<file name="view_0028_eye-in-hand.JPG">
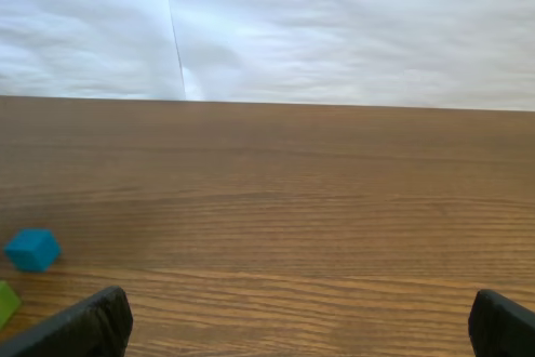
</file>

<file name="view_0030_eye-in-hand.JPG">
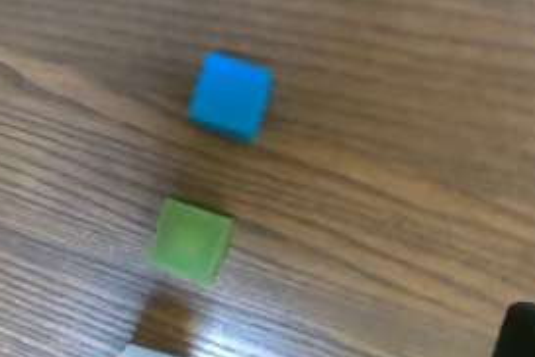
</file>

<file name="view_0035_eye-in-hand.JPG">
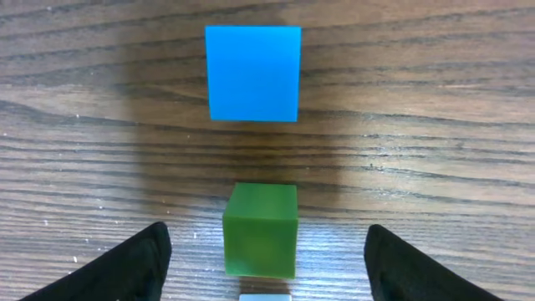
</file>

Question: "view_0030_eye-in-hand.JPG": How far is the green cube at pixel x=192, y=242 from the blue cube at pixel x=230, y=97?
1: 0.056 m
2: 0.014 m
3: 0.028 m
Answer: 1

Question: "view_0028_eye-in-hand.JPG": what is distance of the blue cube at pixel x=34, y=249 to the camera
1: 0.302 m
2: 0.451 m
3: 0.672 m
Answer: 1

